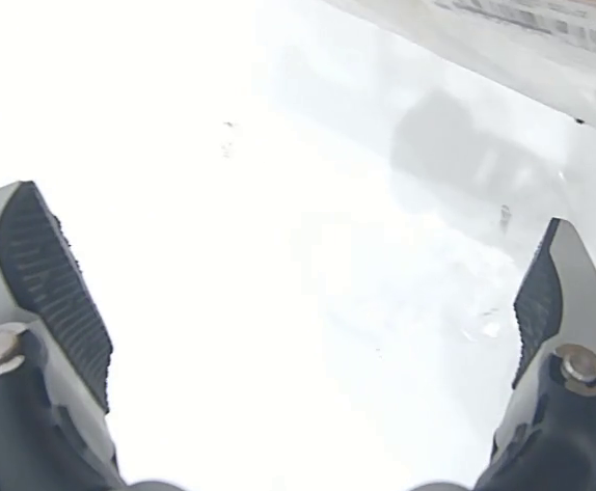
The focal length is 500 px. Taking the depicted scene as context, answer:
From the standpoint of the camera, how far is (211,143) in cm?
31.1

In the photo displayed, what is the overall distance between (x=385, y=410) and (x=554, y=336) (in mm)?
208

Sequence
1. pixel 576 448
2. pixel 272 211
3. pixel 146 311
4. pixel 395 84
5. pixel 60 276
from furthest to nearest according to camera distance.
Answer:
pixel 146 311 > pixel 272 211 > pixel 395 84 > pixel 60 276 > pixel 576 448

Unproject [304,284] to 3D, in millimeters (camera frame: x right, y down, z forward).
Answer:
(4, 23, 296)

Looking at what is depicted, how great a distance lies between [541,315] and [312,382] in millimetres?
217

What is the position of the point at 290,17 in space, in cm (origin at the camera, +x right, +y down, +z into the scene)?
(-0.4, -13.0, 27.0)

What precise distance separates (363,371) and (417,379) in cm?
3.1

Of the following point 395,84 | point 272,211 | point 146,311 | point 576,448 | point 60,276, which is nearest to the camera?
point 576,448

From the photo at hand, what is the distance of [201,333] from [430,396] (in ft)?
0.509

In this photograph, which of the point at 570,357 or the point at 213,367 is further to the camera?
the point at 213,367

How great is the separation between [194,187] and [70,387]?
248 millimetres

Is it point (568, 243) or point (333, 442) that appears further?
point (333, 442)

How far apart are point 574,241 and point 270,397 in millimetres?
246

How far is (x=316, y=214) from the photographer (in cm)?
28.5

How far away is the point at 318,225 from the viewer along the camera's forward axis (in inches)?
11.23

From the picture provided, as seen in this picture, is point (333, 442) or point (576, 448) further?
point (333, 442)

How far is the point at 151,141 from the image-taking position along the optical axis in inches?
13.23

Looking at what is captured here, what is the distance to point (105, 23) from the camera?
0.339 meters

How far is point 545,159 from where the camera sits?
22.2 centimetres

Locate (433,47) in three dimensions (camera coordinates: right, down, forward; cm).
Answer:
(6.6, -9.7, 23.3)

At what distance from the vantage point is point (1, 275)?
0.086 m

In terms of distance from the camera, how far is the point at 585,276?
102mm

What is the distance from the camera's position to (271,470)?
1.091 feet
